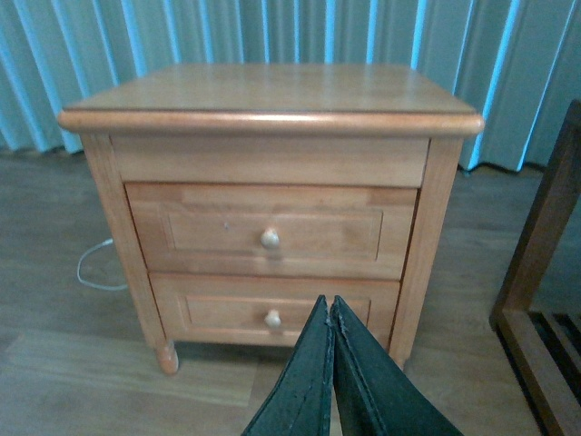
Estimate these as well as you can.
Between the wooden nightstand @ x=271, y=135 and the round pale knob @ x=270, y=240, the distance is 13.9 centimetres.
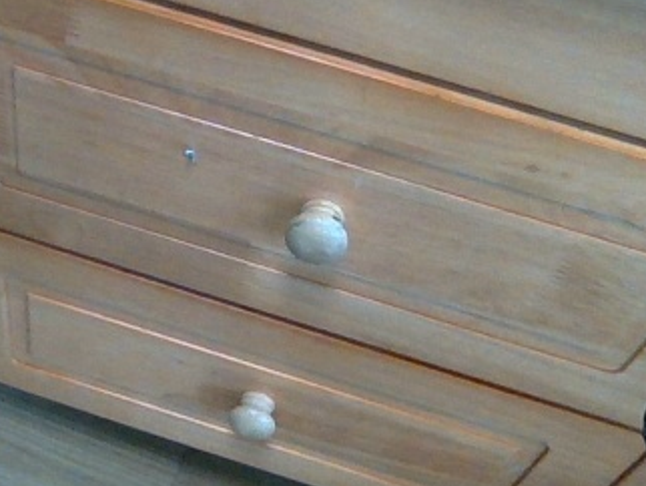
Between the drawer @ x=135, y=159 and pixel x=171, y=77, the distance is 4.8 centimetres.
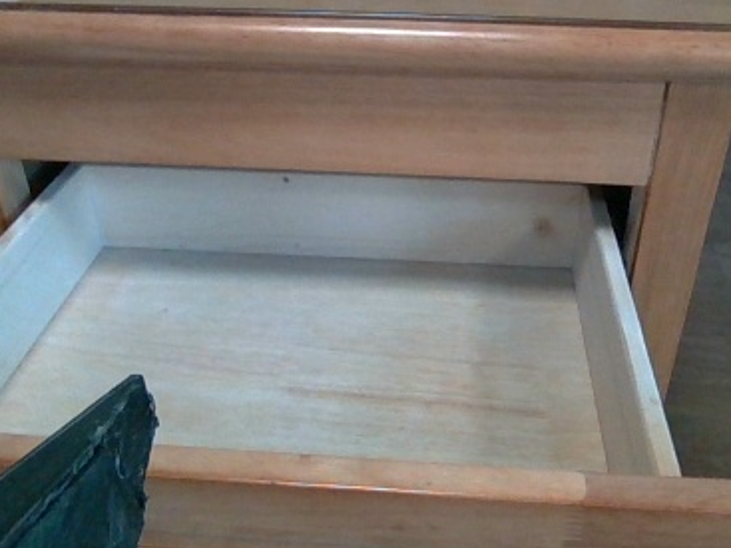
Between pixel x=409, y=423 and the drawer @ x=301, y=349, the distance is 8.4 centimetres.
